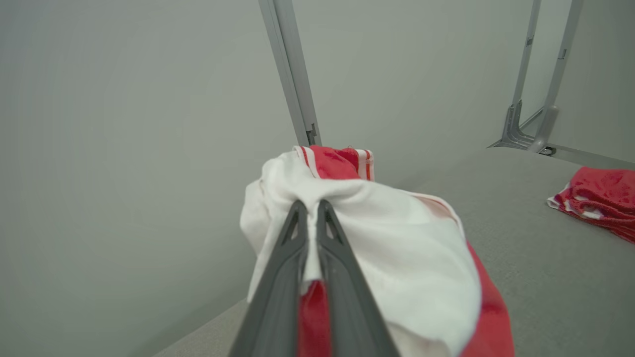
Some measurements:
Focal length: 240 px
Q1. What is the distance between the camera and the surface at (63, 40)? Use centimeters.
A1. around 33.3cm

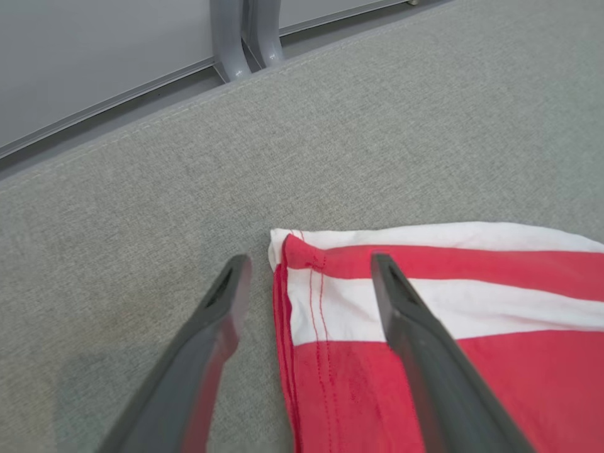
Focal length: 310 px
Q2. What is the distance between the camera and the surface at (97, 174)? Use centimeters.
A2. around 15.8cm

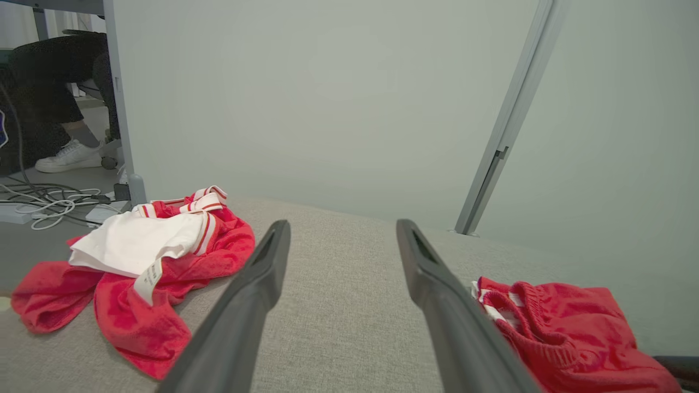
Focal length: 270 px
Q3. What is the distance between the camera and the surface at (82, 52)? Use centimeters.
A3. around 112.8cm

